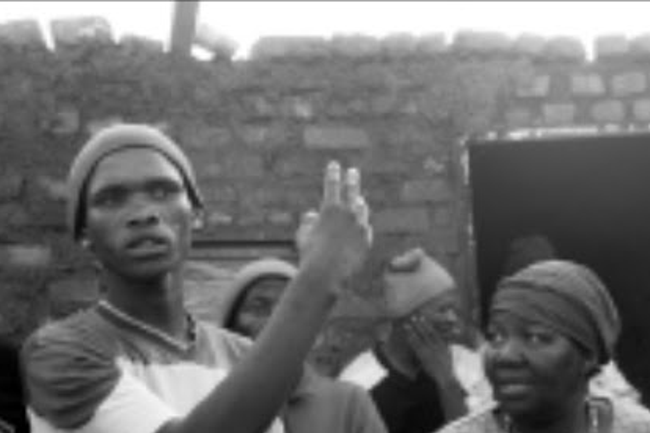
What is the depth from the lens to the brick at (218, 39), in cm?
551.2
